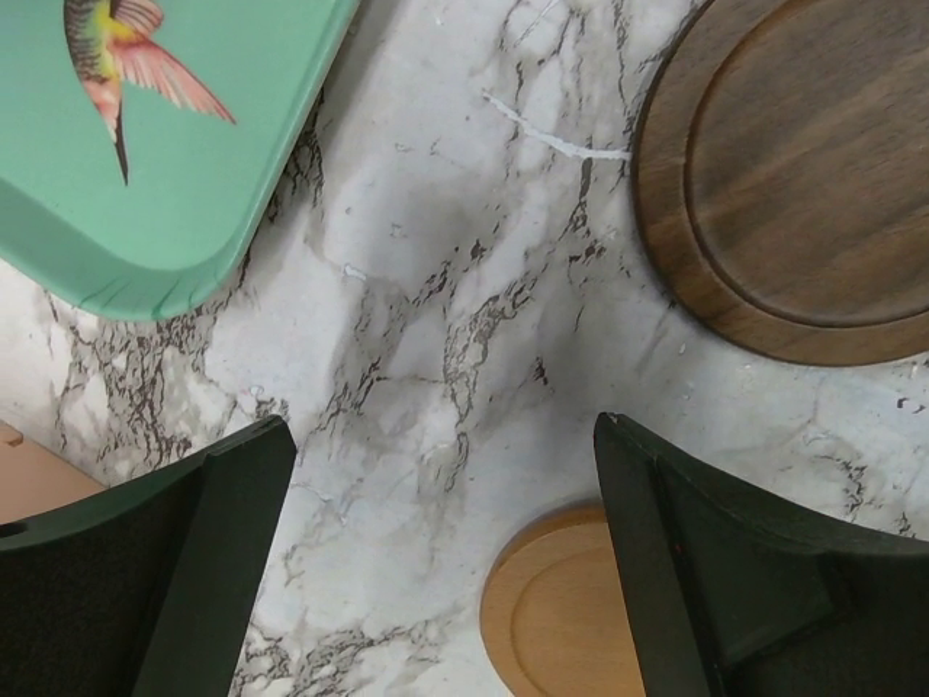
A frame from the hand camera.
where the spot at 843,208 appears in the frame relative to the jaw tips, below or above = above
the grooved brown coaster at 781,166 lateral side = right
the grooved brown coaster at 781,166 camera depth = 11.9 cm
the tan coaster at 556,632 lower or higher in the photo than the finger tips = lower
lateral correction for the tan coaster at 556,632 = right
